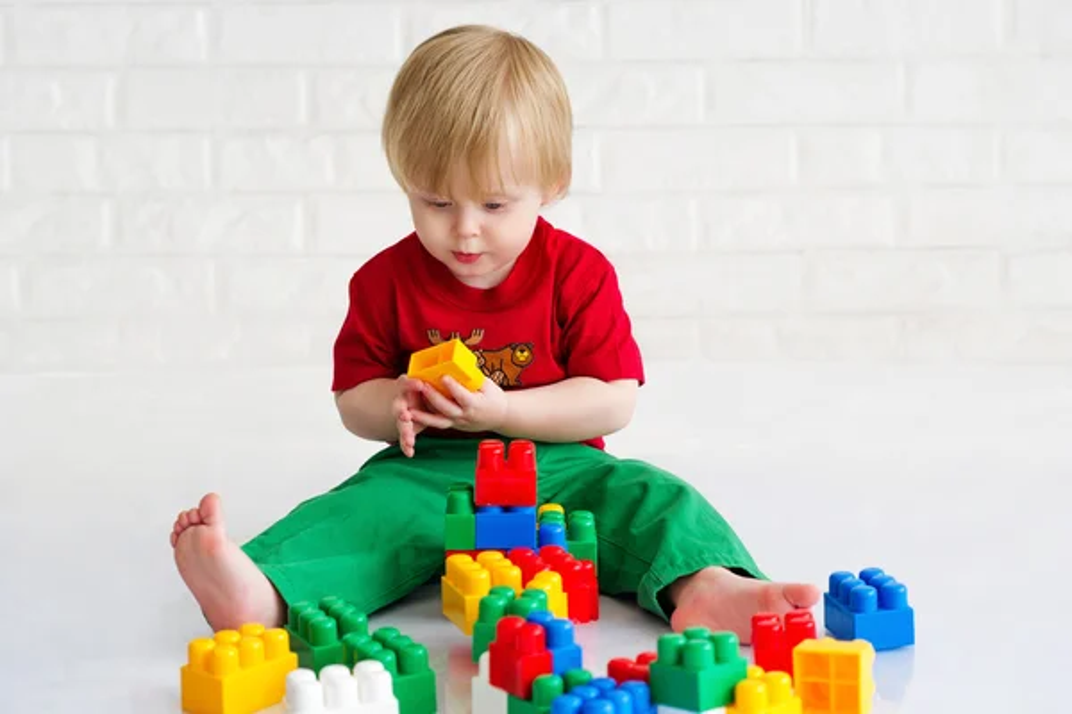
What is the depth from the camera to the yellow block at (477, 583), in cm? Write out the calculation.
Edges: (468, 554), (468, 635)
True size parallel to the image plane ≈ 5.7 cm
Apparent size = 635 − 554 = 81 px
Focal length ≈ 2460 px
Depth = focal length × true size / apparent size = 2460 × 5.7 / 81 = 173.1 cm
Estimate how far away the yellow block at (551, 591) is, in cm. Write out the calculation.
Edges: (527, 582), (568, 617)
True size parallel to the image plane ≈ 3.8 cm
Apparent size = √((568 − 527)² + (617 − 582)²) = 54 px
Depth = focal length × true size / apparent size = 2460 × 3.8 / 54 = 173.1 cm
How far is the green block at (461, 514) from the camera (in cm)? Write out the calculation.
Edges: (460, 485), (459, 551)
True size parallel to the image plane ≈ 4.8 cm
Apparent size = √((460 − 459)² + (551 − 485)²) = 66 px
Depth = focal length × true size / apparent size = 2460 × 4.8 / 66 = 178.9 cm
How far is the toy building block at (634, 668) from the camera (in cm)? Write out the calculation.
Edges: (608, 661), (654, 660)
True size parallel to the image plane ≈ 2.9 cm
Apparent size = √((654 − 608)² + (661 − 660)²) = 46 px
Depth = focal length × true size / apparent size = 2460 × 2.9 / 46 = 155.1 cm
